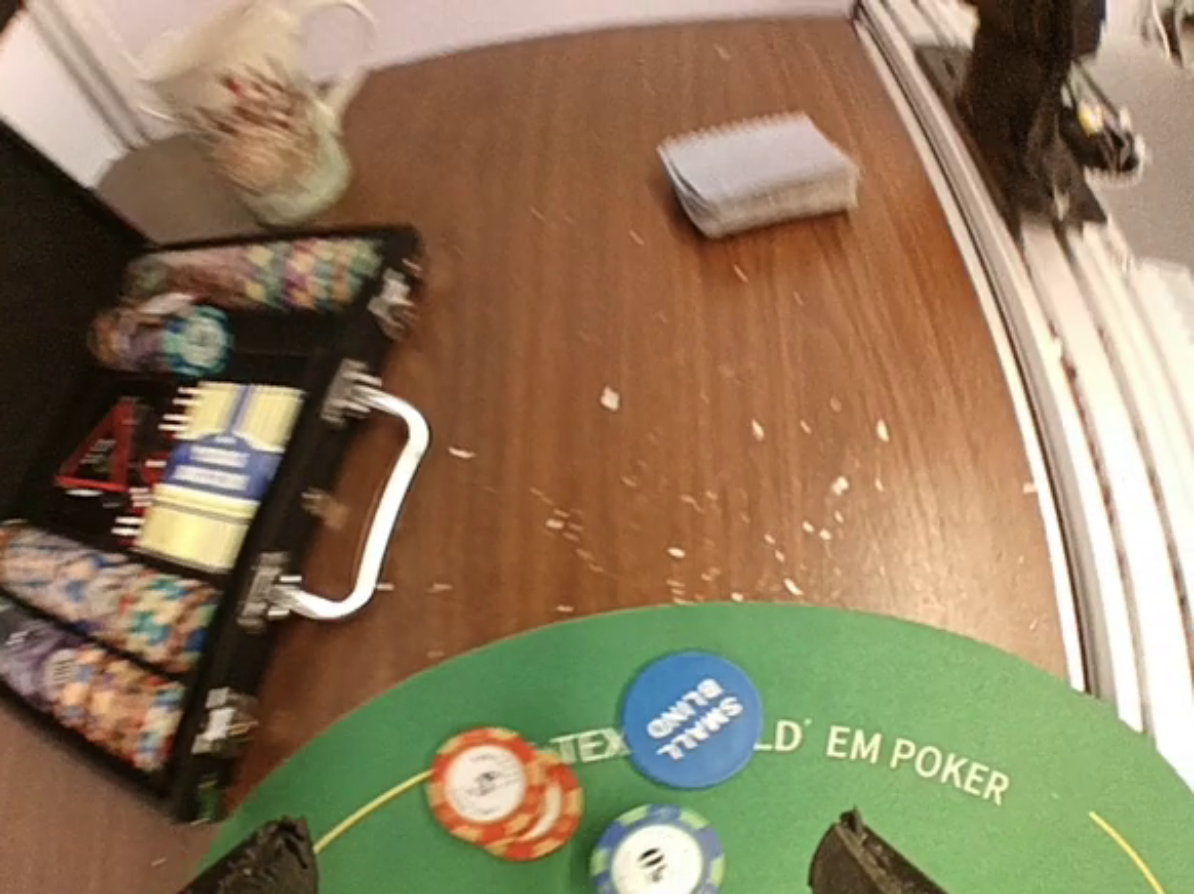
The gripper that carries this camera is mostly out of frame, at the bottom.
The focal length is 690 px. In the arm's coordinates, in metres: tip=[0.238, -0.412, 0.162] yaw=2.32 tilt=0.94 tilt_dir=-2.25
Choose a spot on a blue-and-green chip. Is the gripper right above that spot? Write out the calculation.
Blue-and-green chip: at (655, 862)
Going straight down, the gripper lands at: (640, 856)
Offset right in the picture ≈ 0.005 m
Offset up in the picture ≈ -0.002 m
Picture right, in the arm's axes = (cos(yaw), sin(yaw)) = (cos(2.32), sin(2.32)) = (-0.681, 0.732)
Picture up, in the arm's axes = (-sin(yaw), cos(yaw)) = (-0.732, -0.681)
Move = offset right * picture right + offset up * picture up = 0.005 * (-0.681, 0.732) + (-0.002) * (-0.732, -0.681) = (-0.002, 0.005) m
Goal = tip + move = (0.238, -0.412) + (-0.002, 0.005) = (0.236, -0.407) m
Distance to move = sqrt((-0.002)^2 + 0.005^2) = 0.005 m
Lined up (within 0.02 m)? 0.005 < 0.02, so yes
